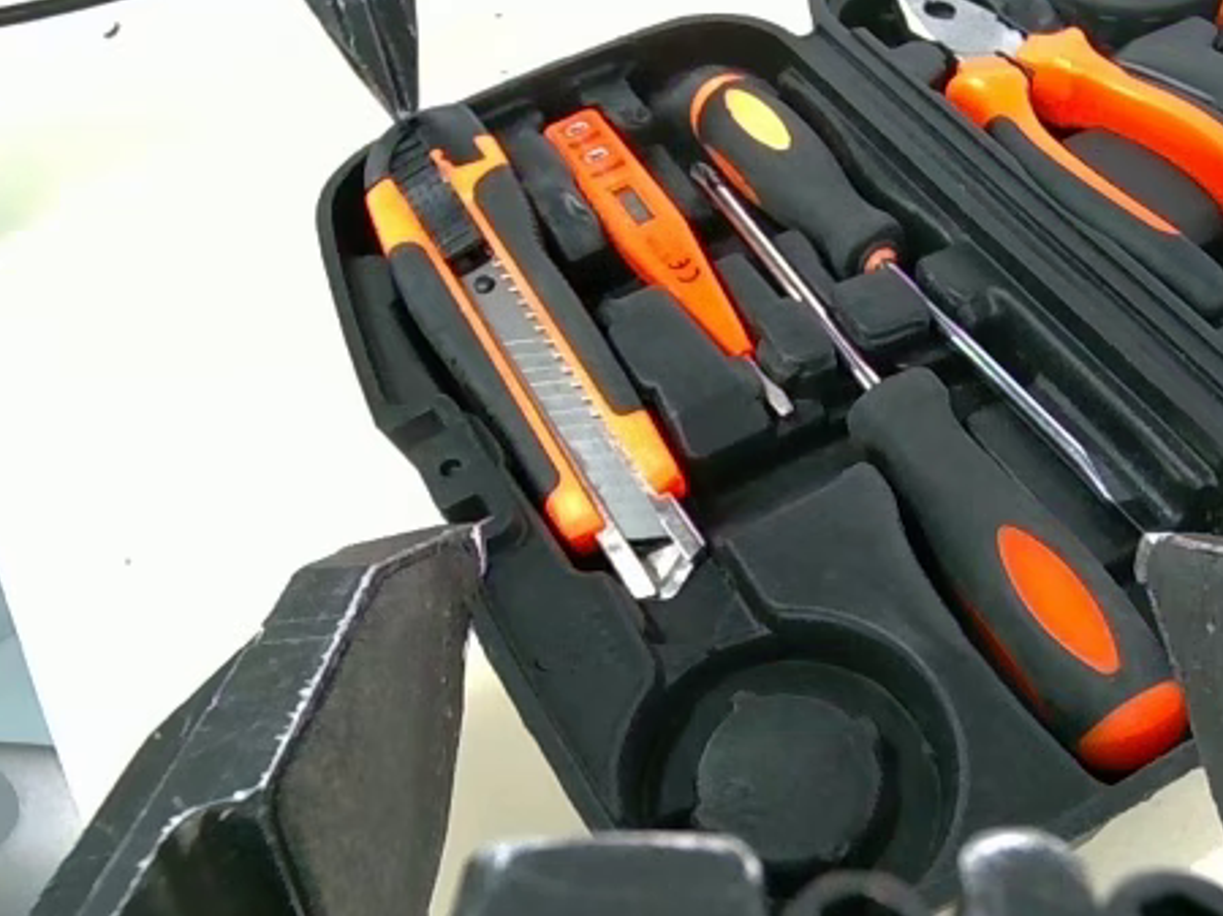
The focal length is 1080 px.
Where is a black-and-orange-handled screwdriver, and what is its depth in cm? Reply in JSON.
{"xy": [642, 221], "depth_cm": 25.7}
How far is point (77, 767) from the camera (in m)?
0.216
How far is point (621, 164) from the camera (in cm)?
27.1
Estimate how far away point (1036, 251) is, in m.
0.231
